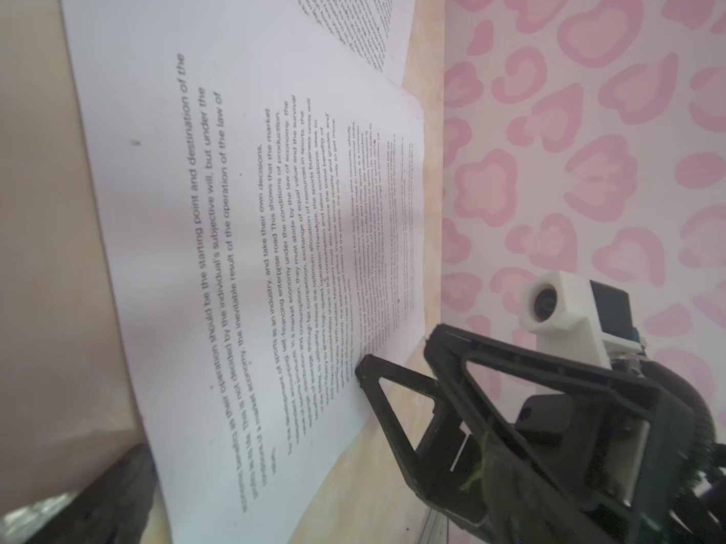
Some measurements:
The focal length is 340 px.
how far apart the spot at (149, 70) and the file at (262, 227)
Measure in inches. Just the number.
2.4
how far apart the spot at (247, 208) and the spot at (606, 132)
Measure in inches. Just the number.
17.5
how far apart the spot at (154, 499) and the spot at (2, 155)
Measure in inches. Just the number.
3.6
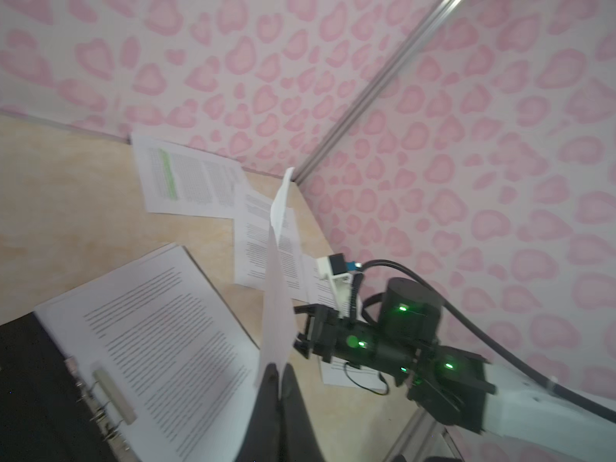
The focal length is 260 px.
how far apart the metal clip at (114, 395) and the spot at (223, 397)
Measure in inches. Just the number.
5.5
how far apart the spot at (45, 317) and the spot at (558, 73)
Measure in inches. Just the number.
37.8
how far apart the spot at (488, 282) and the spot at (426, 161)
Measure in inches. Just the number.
12.4
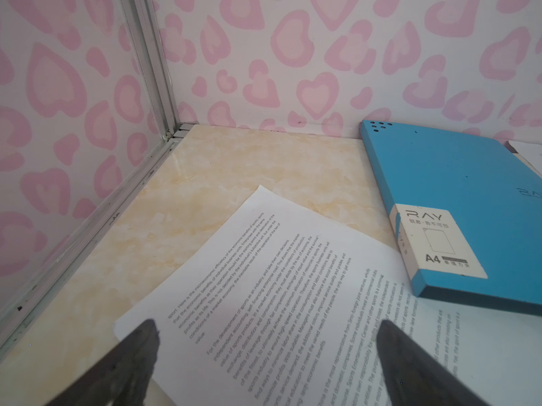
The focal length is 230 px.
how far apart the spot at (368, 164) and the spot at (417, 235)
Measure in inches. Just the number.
6.0
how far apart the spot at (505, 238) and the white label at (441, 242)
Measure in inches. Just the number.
2.9
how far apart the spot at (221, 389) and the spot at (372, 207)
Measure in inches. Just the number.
9.4
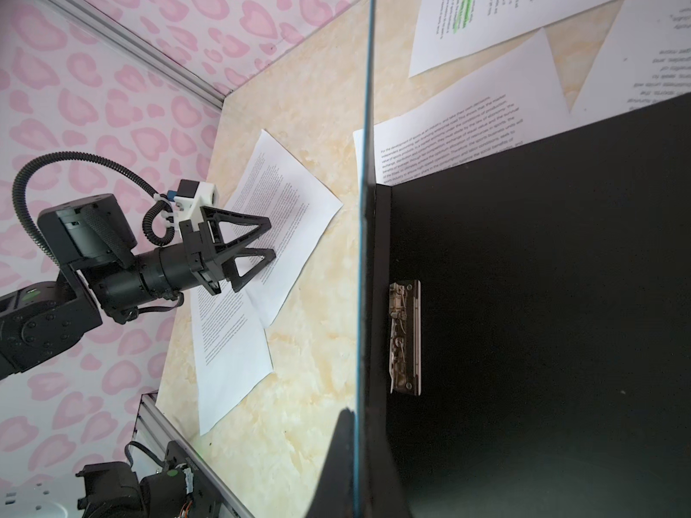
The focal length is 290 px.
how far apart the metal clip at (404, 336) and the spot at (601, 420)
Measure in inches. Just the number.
5.7
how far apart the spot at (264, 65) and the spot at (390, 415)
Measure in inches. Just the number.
27.9
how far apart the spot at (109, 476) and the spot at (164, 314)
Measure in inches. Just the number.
15.2
